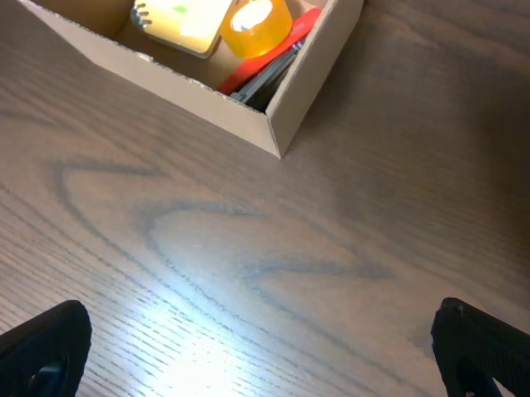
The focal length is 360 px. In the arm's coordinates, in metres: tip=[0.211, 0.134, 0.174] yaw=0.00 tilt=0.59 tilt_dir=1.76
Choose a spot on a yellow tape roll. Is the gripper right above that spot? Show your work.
Yellow tape roll: at (255, 28)
Going straight down, the gripper lands at: (288, 277)
Offset right in the picture ≈ -0.020 m
Offset up in the picture ≈ 0.181 m
Picture right, in the arm's axes = (cos(yaw), sin(yaw)) = (cos(0.00), sin(0.00)) = (1.000, 0.000)
Picture up, in the arm's axes = (-sin(yaw), cos(yaw)) = (0.000, 1.000)
Move = offset right × picture right + offset up × picture up = -0.020 × (1.000, 0.000) + 0.181 × (0.000, 1.000) = (-0.020, 0.181) m
New position = tip + move = (0.211, 0.134) + (-0.020, 0.181) = (0.191, 0.315) m
Length of the move = √((-0.020)² + 0.181²) = 0.182 m
Lined up (within 0.02 m)? 0.182 ≥ 0.02, so no
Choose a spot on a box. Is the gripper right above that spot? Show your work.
Box: at (135, 53)
Going straight down, the gripper lands at: (288, 277)
Offset right in the picture ≈ -0.080 m
Offset up in the picture ≈ 0.131 m
Picture right, in the arm's axes = (cos(yaw), sin(yaw)) = (cos(0.00), sin(0.00)) = (1.000, 0.000)
Picture up, in the arm's axes = (-sin(yaw), cos(yaw)) = (0.000, 1.000)
Move = offset right × picture right + offset up × picture up = -0.080 × (1.000, 0.000) + 0.131 × (0.000, 1.000) = (-0.080, 0.131) m
New position = tip + move = (0.211, 0.134) + (-0.080, 0.131) = (0.131, 0.265) m
Length of the move = √((-0.080)² + 0.131²) = 0.153 m
Lined up (within 0.02 m)? 0.153 ≥ 0.02, so no
